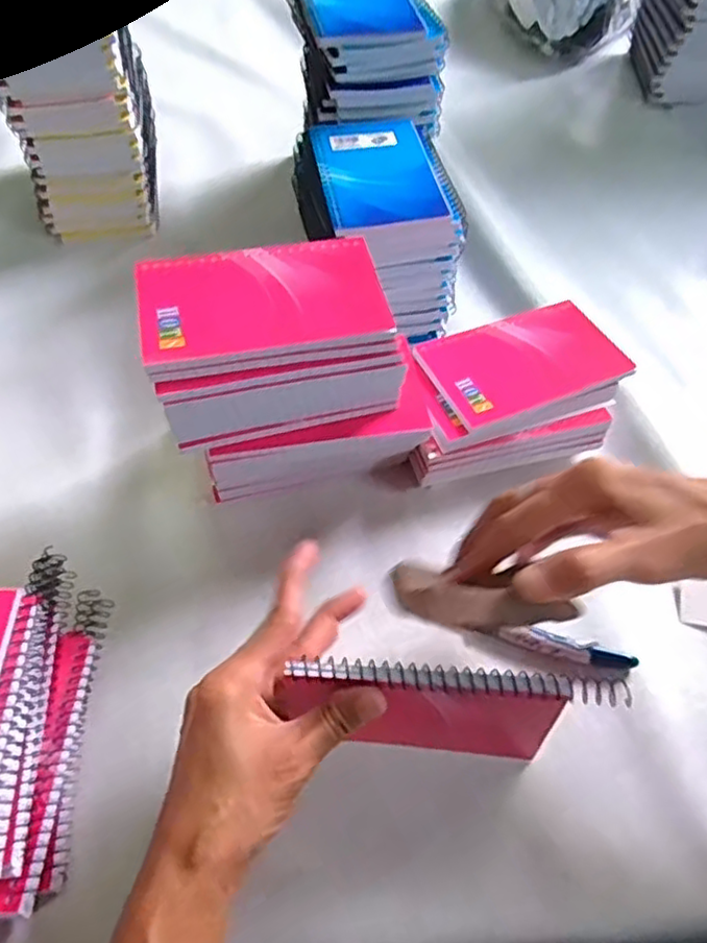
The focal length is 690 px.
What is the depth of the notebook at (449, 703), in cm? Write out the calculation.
Edge pixels: (274, 686), (629, 703)
True size ≈ 18.0 cm
Size in pixels = √((629 - 274)² + (703 - 686)²) = 355 px
Depth = focal length · true size / size in pixels = 690 · 18.0 / 355 = 35.0 cm
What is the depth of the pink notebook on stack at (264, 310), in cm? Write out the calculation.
Edge pixels: (139, 323), (384, 293)
True size ≈ 13.6 cm
Size in pixels = √((384 - 139)² + (323 - 293)²) = 247 px
Depth = focal length · true size / size in pixels = 690 · 13.6 / 247 = 38.0 cm
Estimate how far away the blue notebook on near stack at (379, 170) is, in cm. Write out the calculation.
Edge pixels: (319, 180), (431, 162)
True size ≈ 8.4 cm
Size in pixels = √((431 - 319)² + (180 - 162)²) = 113 px
Depth = focal length · true size / size in pixels = 690 · 8.4 / 113 = 51.3 cm
